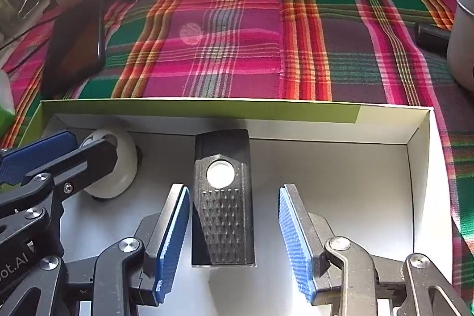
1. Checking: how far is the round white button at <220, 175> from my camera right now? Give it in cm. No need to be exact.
12 cm
